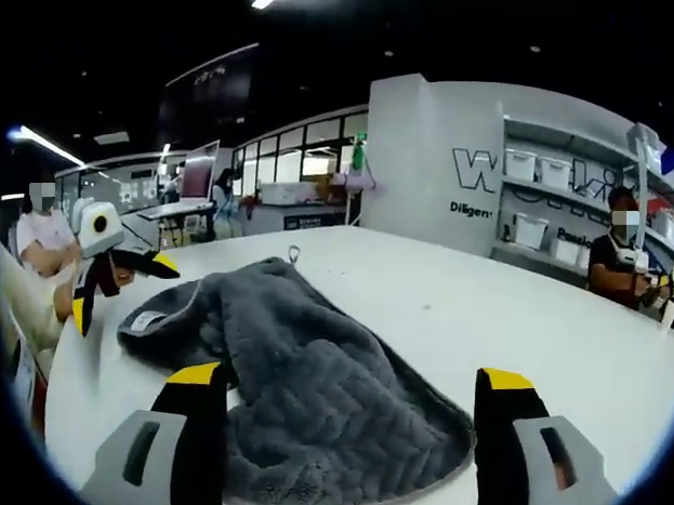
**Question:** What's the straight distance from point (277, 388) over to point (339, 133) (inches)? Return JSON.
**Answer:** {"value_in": 176.9}

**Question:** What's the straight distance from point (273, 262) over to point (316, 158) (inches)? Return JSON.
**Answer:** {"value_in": 179.8}

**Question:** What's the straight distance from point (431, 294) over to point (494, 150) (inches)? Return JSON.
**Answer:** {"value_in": 95.4}

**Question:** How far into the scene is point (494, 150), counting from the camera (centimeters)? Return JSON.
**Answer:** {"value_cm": 187.9}

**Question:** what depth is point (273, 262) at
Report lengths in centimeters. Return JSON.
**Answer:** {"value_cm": 34.6}

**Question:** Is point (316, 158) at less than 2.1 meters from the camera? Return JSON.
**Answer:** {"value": false}

